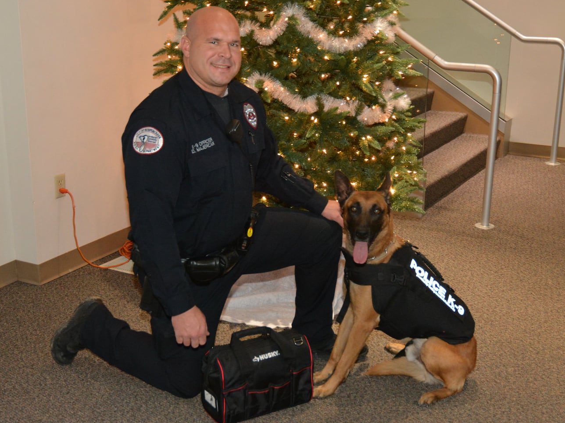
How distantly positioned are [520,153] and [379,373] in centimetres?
510

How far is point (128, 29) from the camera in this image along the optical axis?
4.12 metres

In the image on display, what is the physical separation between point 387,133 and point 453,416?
5.38 feet

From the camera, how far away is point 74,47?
3736 millimetres

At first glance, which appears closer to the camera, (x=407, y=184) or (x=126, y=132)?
(x=126, y=132)

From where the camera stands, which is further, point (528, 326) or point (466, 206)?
point (466, 206)

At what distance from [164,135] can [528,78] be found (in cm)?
573

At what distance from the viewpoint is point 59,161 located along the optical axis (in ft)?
12.3

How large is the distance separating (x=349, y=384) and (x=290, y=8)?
75.0 inches

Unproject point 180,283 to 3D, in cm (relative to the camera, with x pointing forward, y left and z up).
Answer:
(232, 37, -26)

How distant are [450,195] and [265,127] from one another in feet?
10.8

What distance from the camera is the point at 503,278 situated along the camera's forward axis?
157 inches

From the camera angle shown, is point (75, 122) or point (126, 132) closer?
point (126, 132)

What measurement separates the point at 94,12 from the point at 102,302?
1.92 metres

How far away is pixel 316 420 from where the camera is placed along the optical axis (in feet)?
8.44

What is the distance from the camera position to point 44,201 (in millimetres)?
3706

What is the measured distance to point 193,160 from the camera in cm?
242

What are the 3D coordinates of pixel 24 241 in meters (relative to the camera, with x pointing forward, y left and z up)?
(3.74, 1.51, -0.18)

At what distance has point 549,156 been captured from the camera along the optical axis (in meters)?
7.06

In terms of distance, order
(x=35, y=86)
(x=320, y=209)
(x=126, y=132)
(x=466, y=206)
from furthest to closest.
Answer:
(x=466, y=206), (x=35, y=86), (x=320, y=209), (x=126, y=132)

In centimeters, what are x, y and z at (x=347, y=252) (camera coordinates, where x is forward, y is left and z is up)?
(276, -27, -17)

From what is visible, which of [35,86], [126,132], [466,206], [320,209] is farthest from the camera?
[466,206]

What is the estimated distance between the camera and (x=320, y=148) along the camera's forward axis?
357 cm
